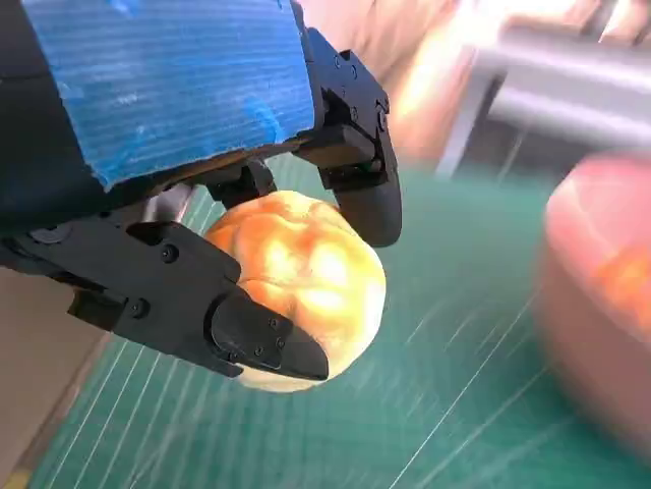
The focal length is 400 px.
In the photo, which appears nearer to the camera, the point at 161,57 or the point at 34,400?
the point at 161,57

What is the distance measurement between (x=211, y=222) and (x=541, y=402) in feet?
0.840

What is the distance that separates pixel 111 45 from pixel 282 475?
0.184m

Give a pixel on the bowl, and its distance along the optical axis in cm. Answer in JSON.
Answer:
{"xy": [580, 295], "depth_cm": 17.3}

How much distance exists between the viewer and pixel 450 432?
0.691ft

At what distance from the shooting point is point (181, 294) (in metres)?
0.082

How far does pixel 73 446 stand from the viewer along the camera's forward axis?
175 mm

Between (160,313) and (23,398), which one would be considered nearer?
(160,313)

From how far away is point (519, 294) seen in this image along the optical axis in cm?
31.0

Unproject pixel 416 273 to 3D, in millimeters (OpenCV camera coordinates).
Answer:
(72, 20, 309)

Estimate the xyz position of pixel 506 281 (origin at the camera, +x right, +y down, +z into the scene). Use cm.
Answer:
(14.6, 2.8, 32.0)

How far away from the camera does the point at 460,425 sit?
21.5 cm

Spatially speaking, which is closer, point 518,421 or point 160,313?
point 160,313

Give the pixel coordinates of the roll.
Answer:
[306,285]

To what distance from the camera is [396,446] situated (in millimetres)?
200

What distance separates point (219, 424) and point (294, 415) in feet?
0.123

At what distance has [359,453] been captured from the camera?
0.637 ft

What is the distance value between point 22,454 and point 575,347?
24.8 cm

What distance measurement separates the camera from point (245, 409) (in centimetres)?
20.2
